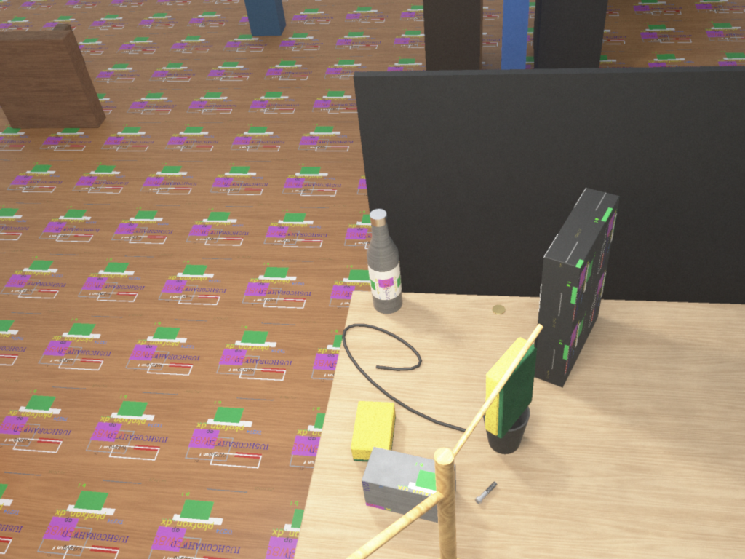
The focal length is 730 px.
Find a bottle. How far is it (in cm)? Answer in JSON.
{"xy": [383, 266], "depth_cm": 136.4}
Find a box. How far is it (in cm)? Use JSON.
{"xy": [574, 284], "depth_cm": 111.3}
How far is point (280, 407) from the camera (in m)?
2.192
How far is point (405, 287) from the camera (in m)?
1.903
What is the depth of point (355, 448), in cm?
119.2
